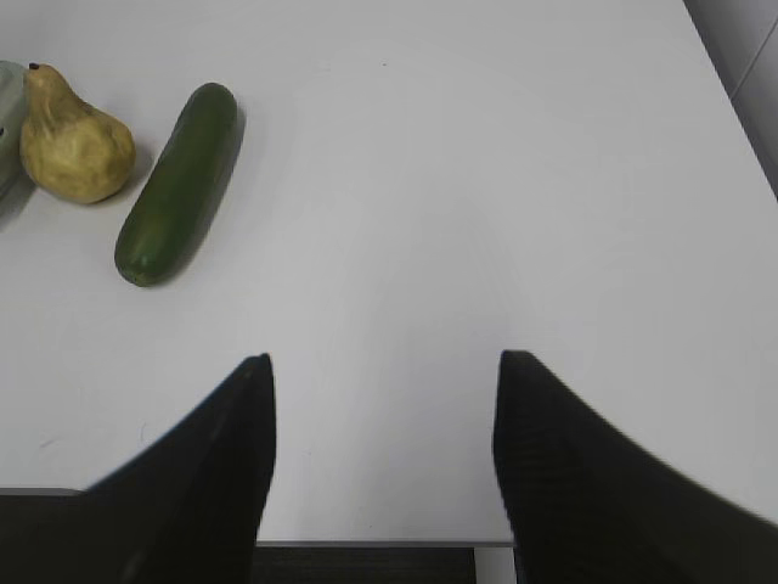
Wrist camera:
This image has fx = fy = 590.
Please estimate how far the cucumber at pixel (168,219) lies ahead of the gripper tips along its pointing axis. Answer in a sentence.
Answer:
In the gripper's forward direction, the gap from the tips to the cucumber at pixel (168,219) measures 26.1 cm.
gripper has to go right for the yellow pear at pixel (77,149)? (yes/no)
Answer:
No.
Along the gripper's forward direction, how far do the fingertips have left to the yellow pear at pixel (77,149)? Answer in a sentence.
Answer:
The axial distance from the jaws to the yellow pear at pixel (77,149) is 29.2 cm.
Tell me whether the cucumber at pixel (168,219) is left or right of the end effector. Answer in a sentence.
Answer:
Measured against the claw, the cucumber at pixel (168,219) lies left.
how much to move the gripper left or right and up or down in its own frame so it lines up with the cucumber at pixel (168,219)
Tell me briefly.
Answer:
Go 13.3 cm left and 5.4 cm down.
